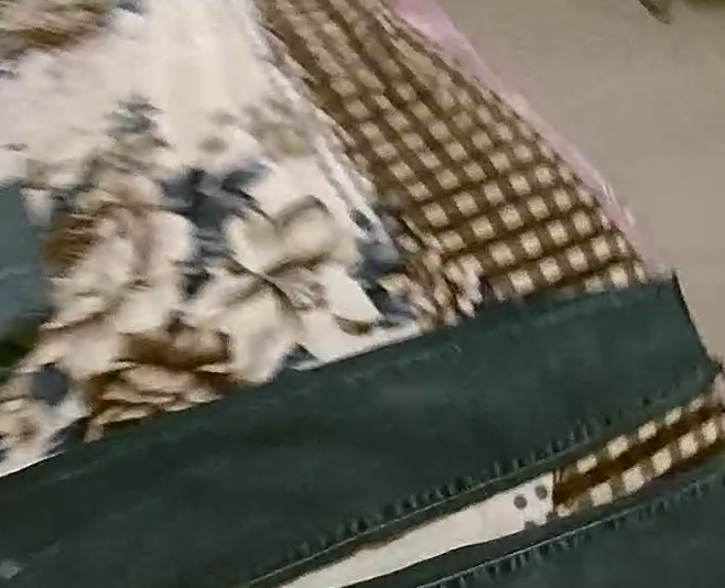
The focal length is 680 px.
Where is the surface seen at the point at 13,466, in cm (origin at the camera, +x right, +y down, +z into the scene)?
(-32.9, 14.9, 56.8)

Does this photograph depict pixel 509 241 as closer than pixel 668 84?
Yes

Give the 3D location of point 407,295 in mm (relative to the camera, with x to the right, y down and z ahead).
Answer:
(42, 1, 646)

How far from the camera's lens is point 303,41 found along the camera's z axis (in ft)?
2.686

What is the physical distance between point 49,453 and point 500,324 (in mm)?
440

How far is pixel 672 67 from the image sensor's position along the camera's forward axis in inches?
67.44

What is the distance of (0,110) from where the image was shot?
790mm

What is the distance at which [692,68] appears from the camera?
172.0 cm

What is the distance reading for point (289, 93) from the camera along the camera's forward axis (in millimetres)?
756

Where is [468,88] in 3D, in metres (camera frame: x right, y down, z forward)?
(0.128, -0.252, 0.791)

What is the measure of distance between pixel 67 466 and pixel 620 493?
507 mm

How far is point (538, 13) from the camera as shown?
178.5cm

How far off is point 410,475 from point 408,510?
0.101ft

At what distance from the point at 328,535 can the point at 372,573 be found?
1.94 inches

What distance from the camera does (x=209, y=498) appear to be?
0.555 meters

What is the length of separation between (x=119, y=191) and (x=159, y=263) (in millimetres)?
112

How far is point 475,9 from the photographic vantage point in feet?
5.829

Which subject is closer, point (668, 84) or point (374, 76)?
point (374, 76)

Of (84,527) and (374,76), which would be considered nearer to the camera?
(84,527)

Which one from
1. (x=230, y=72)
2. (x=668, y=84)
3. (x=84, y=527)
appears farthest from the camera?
(x=668, y=84)

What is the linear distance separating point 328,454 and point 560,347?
239 mm

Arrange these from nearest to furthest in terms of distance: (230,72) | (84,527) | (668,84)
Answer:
1. (84,527)
2. (230,72)
3. (668,84)

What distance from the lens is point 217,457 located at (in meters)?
0.571
